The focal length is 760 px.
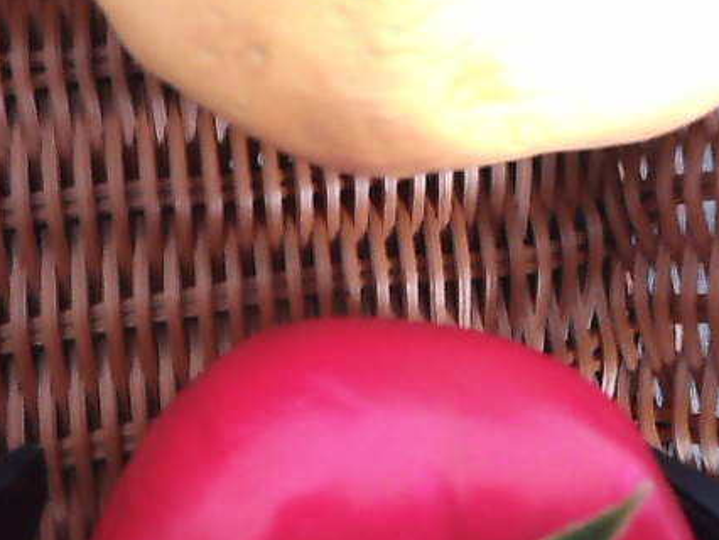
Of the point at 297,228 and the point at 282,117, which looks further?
the point at 297,228

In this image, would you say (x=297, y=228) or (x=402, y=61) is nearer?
(x=402, y=61)

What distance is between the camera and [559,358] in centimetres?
15.0

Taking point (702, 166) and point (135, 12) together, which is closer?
point (135, 12)

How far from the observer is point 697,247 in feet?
0.44

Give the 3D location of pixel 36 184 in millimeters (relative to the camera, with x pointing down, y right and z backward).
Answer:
(-15, -57, -134)

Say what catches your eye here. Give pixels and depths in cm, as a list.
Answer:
- tomato (387, 513): 7.5 cm

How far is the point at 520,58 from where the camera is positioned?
0.282ft

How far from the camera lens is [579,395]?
88 millimetres

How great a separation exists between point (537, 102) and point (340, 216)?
57 mm

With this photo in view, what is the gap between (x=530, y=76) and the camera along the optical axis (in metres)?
0.09

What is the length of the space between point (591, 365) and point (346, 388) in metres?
0.08

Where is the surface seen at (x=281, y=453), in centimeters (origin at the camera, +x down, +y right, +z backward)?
(1.9, -0.8, -7.8)

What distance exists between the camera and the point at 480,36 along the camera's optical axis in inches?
3.28

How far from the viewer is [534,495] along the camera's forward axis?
3.05 inches

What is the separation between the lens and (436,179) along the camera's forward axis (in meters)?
0.14

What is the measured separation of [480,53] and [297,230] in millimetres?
63

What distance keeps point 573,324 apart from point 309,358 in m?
0.08
